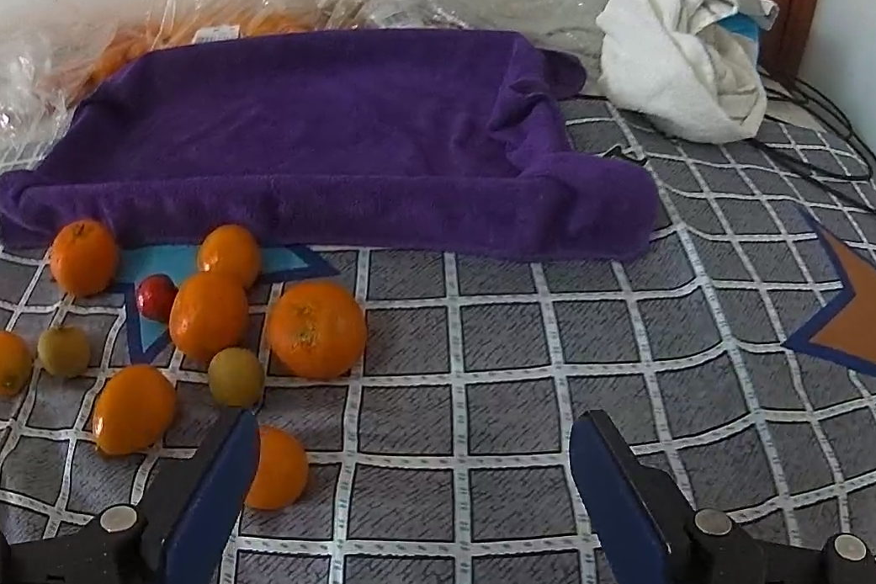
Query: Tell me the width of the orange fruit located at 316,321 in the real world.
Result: Around 0.041m.
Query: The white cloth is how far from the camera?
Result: Around 0.297m.
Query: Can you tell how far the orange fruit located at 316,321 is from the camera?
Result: Around 0.201m.
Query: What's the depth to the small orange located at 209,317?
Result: Around 0.204m.
